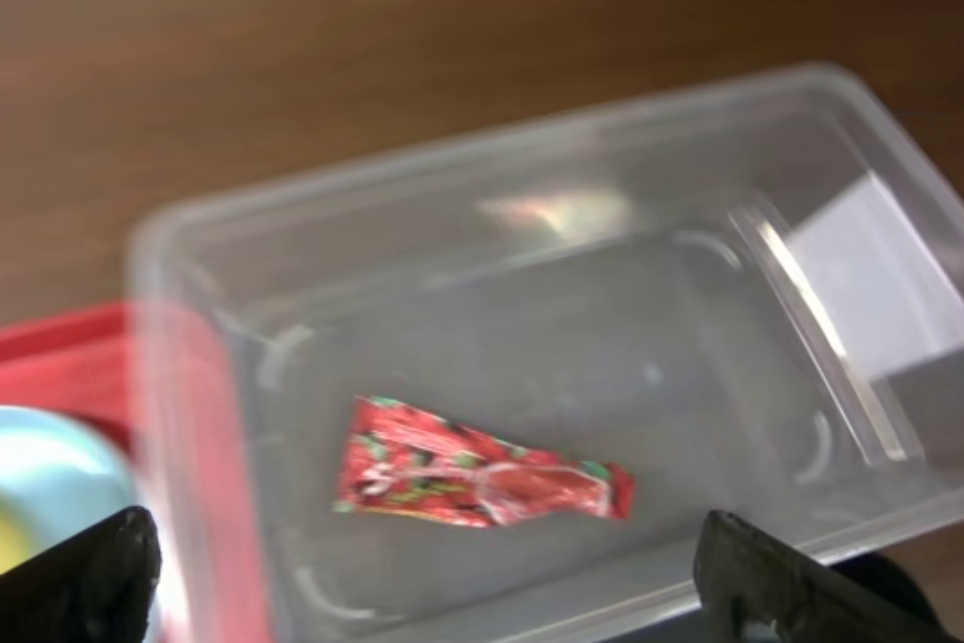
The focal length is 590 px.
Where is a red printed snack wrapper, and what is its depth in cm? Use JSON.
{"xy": [435, 470], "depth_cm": 27.6}
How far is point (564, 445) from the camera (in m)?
0.30
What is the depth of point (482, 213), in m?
0.28
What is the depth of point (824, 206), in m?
0.29
